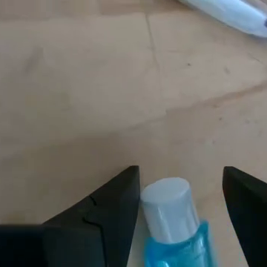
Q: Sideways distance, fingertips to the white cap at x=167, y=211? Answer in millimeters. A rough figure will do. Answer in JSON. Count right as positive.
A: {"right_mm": -6}
